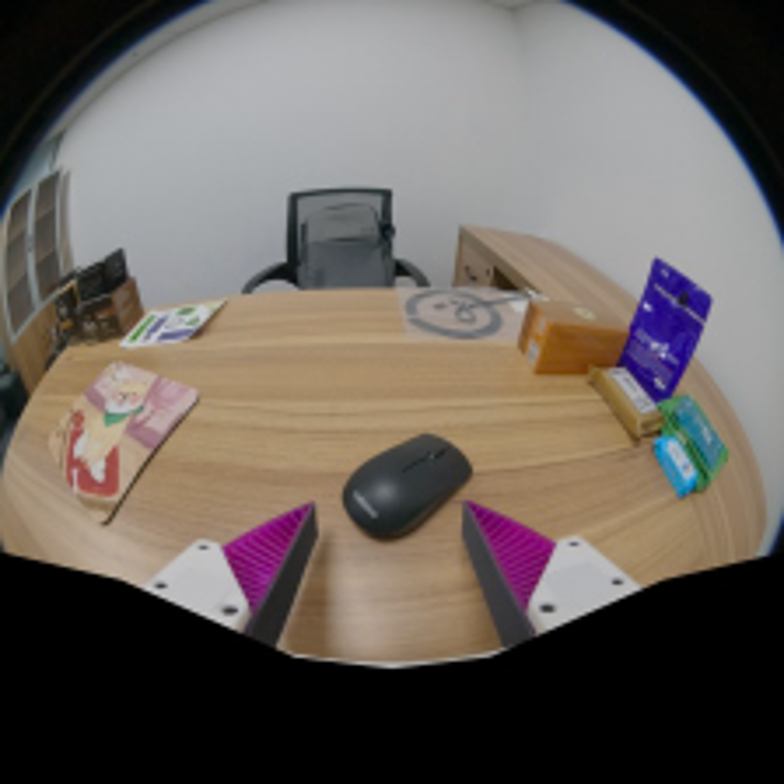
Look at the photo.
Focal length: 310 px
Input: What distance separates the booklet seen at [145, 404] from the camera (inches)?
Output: ~11.2in.
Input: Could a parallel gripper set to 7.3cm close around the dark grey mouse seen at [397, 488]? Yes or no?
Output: Yes.
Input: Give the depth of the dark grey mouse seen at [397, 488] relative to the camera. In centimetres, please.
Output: ~20.6cm.
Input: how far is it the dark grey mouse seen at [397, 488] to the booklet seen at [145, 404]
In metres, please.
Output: ~0.323m.
